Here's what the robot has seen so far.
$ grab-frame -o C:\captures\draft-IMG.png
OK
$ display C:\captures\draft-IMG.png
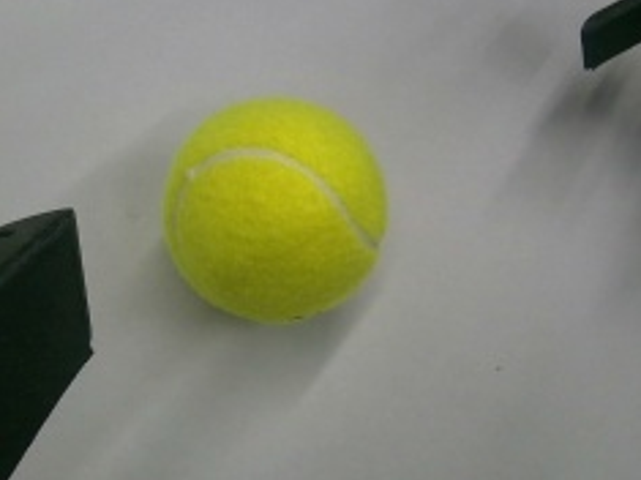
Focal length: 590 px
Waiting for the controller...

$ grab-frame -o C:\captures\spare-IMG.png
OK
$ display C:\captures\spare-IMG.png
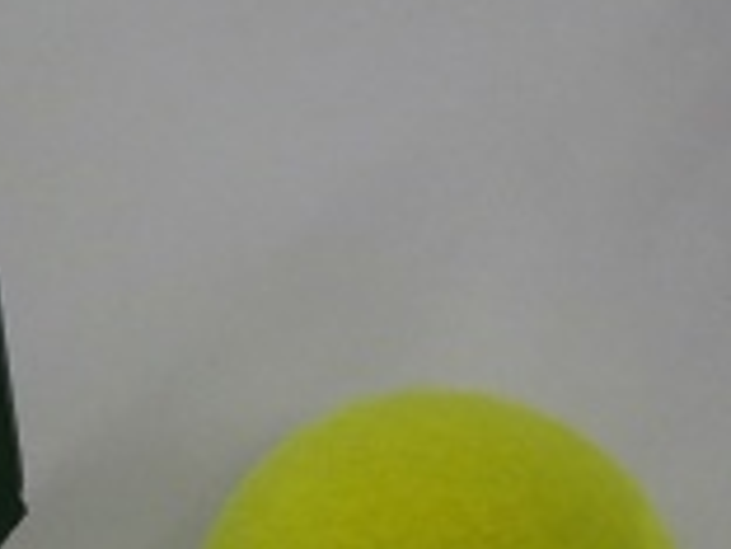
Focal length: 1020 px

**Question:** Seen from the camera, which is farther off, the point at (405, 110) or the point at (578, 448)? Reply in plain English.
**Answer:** Probably the point at (405, 110).

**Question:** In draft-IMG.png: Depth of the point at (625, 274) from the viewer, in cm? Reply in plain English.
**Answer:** That's 26.0 centimetres.

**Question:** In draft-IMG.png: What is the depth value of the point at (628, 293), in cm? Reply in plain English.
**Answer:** It's roughly 25.5 centimetres from the lens.

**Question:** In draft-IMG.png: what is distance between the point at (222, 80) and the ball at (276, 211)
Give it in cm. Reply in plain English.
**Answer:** Approximately 11.2 centimetres.

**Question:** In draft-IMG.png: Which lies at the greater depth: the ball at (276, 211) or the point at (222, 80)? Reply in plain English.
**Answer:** That would be the point at (222, 80).

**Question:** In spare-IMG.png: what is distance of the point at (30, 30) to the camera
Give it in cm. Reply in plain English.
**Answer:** Maybe 20.5 centimetres.

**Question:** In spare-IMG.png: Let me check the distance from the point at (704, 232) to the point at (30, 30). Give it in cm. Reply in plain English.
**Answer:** They're about 14.8 centimetres apart.

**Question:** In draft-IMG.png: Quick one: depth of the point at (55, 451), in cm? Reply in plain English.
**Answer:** 16.0 centimetres, roughly.

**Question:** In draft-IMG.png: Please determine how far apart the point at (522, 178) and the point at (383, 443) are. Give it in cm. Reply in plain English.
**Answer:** It's about 14.0 centimetres.

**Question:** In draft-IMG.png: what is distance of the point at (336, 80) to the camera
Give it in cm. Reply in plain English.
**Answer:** It's about 25.8 centimetres away.

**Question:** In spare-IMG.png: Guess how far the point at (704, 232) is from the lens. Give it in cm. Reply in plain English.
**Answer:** I'd say 22.3 centimetres.

